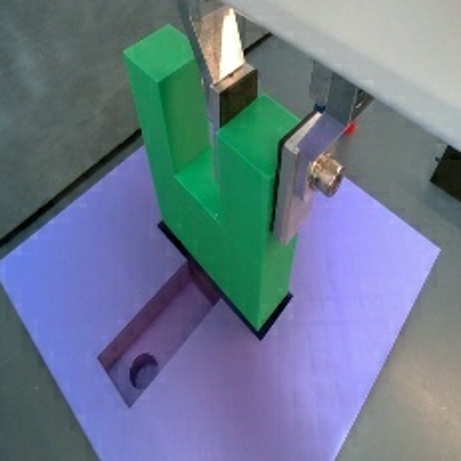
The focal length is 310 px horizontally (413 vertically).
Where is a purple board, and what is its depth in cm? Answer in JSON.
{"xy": [352, 340], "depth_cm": 19.6}
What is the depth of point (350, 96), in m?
0.097
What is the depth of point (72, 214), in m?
0.239
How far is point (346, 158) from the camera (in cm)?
34.8
